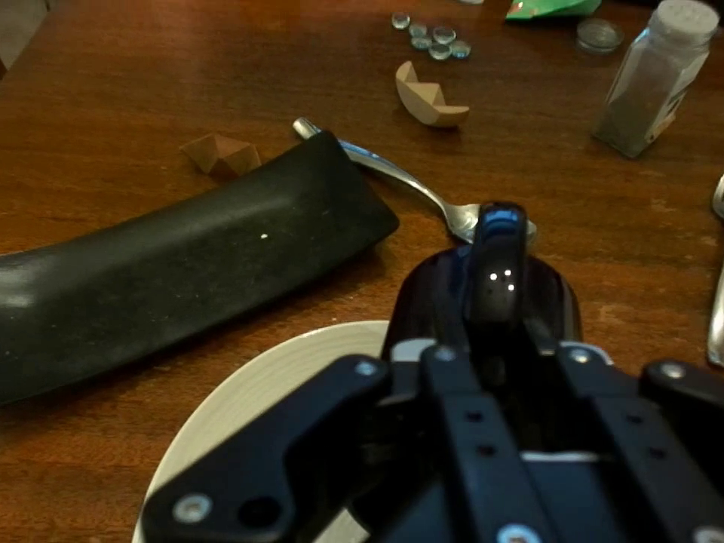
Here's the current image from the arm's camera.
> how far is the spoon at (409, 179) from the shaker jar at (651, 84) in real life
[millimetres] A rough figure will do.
184mm
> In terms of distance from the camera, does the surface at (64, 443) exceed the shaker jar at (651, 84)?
No
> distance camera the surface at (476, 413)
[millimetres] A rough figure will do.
97mm
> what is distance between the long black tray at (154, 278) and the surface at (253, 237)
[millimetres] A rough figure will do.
64mm
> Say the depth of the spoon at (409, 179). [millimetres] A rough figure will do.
399mm
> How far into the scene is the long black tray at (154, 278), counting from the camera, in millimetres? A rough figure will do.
335mm
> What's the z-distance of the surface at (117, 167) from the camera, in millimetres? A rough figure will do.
411mm
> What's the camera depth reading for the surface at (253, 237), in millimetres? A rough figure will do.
355mm
